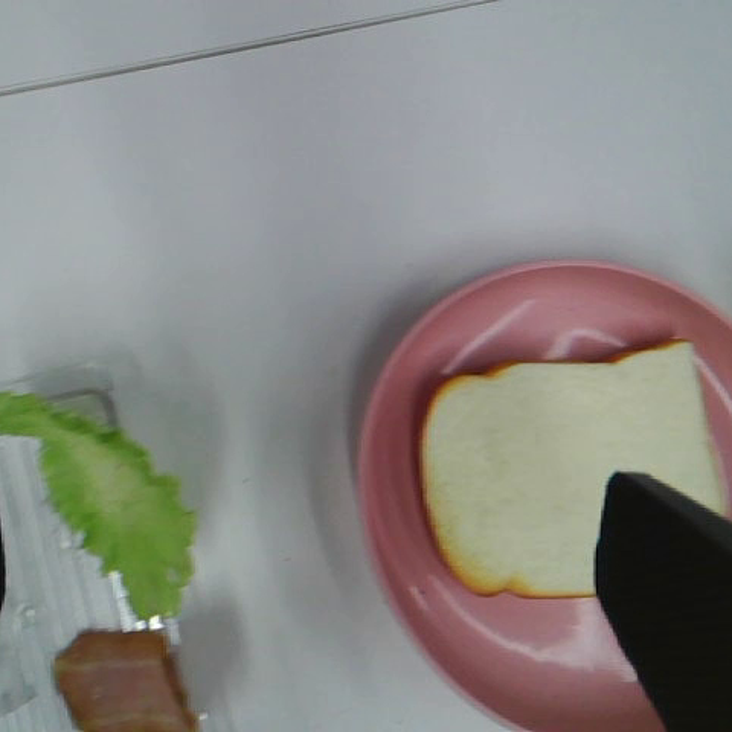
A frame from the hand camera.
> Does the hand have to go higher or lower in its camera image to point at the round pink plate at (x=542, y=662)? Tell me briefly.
Go down to aim at the round pink plate.
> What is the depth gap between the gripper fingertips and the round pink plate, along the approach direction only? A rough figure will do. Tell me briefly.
16 cm along the approach axis.
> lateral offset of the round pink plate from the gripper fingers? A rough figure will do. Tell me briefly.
It's 11 cm to the right.
